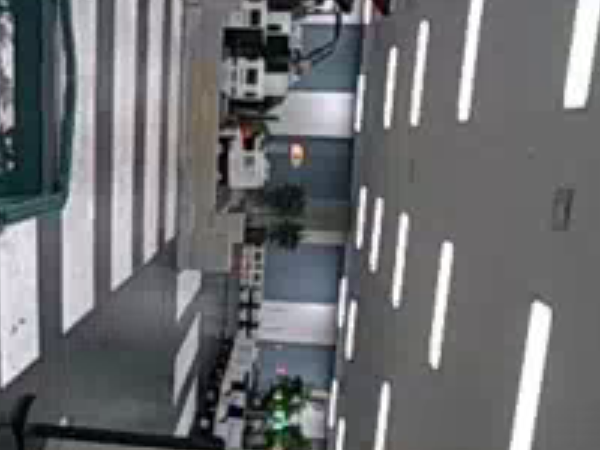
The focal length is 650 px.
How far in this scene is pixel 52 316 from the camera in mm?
2974

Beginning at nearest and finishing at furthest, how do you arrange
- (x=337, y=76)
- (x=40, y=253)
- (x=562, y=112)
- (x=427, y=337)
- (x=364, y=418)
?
(x=40, y=253)
(x=562, y=112)
(x=427, y=337)
(x=364, y=418)
(x=337, y=76)

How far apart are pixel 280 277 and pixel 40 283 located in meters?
10.387

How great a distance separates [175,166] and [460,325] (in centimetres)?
295.9

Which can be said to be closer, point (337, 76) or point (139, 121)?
point (139, 121)

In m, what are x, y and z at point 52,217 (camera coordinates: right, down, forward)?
(-1.158, -0.041, 2.921)

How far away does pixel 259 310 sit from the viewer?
13.068m

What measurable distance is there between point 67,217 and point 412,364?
211.34 inches

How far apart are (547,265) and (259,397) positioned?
805.7cm

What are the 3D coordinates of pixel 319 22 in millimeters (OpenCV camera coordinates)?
(292, -3754, 12678)

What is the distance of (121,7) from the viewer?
13.007ft

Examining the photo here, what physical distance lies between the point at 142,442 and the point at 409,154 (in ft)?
21.925

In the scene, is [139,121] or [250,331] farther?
[250,331]

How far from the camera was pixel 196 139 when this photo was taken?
7.068m

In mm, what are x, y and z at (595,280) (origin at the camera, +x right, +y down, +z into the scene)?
(1492, 298, 3656)

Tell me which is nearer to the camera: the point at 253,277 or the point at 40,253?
the point at 40,253

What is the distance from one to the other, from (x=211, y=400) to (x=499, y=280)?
5.776 metres

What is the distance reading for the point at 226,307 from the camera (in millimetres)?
13035

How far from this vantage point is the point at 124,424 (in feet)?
15.139

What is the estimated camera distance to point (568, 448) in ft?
12.178

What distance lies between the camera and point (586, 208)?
3849 millimetres

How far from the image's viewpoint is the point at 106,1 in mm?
3618

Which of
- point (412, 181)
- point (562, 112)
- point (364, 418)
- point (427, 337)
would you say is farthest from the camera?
point (364, 418)
